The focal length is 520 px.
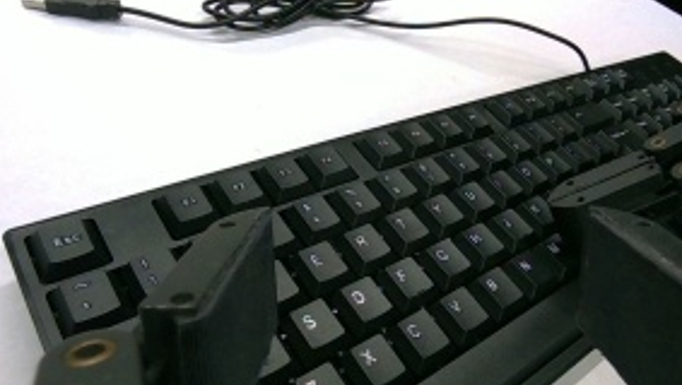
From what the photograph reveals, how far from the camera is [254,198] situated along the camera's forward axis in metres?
0.189

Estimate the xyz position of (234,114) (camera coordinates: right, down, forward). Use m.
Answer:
(-0.050, -0.037, 0.257)

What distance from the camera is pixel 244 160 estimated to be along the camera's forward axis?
9.28 inches

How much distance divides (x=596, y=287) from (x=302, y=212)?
116 mm

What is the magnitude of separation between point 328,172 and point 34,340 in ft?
0.362

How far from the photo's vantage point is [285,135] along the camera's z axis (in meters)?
0.253

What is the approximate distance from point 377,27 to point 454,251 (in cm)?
20.9

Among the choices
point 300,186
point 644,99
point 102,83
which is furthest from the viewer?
point 644,99

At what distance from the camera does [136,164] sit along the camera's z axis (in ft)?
0.729

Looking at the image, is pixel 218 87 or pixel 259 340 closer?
pixel 259 340

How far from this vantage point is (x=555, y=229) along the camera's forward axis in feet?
0.698

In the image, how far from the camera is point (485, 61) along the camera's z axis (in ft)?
1.142

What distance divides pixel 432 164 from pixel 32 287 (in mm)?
149

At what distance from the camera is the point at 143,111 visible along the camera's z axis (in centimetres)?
24.7

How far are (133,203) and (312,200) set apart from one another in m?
0.060

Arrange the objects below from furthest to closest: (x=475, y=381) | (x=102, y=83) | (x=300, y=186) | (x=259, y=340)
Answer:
(x=102, y=83) → (x=300, y=186) → (x=475, y=381) → (x=259, y=340)

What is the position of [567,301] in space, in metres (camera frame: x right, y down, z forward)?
(0.084, 0.041, 0.187)

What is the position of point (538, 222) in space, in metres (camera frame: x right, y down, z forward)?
(0.082, 0.012, 0.211)

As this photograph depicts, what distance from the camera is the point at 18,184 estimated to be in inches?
8.05

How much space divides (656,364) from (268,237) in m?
0.069

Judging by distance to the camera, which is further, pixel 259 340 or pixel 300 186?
pixel 300 186

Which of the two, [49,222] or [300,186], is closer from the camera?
[49,222]

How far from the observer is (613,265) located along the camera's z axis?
3.31 inches
